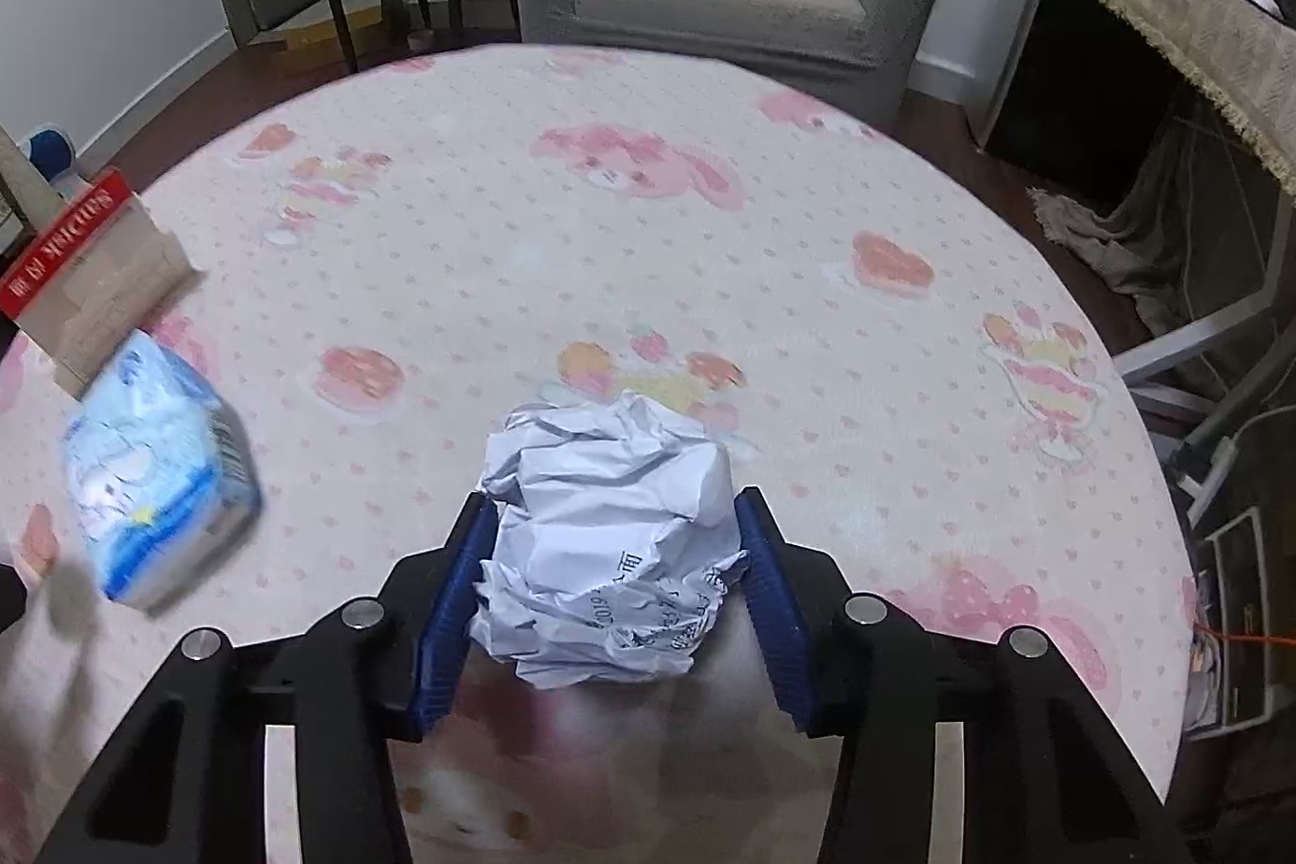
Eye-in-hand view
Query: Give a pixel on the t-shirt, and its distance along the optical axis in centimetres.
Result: no t-shirt in view
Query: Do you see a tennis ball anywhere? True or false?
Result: false
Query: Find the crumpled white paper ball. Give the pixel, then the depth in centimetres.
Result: 609,552, 9.0 cm
